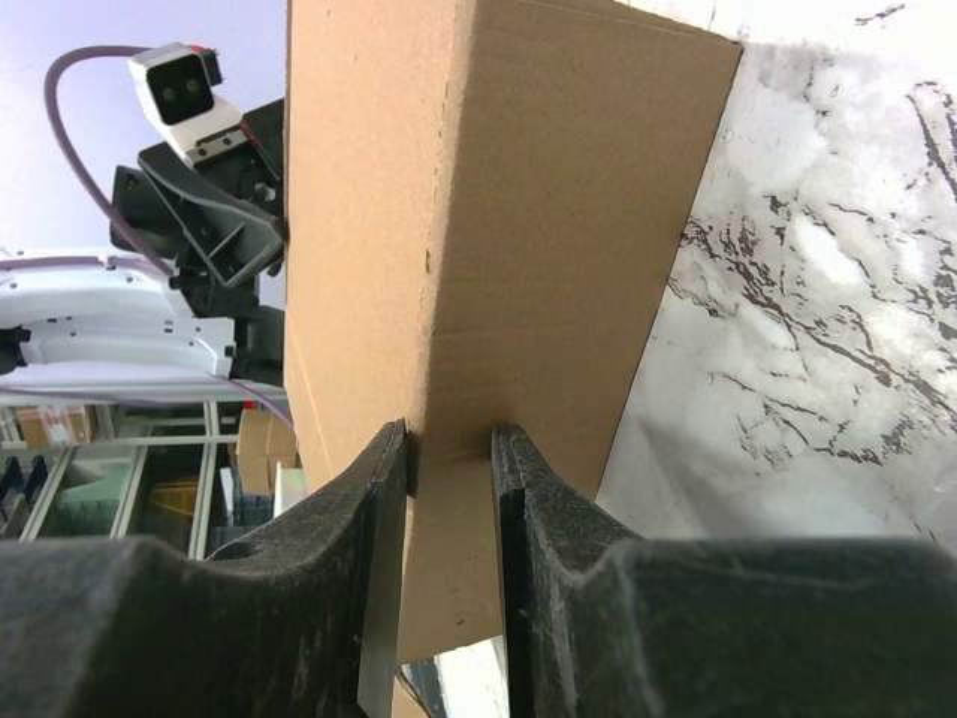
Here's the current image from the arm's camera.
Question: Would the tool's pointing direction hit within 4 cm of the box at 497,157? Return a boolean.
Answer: False

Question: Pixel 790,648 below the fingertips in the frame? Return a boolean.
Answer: True.

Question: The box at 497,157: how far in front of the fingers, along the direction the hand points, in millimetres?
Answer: Approximately 17 mm.

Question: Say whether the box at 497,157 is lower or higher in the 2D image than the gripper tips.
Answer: Higher.

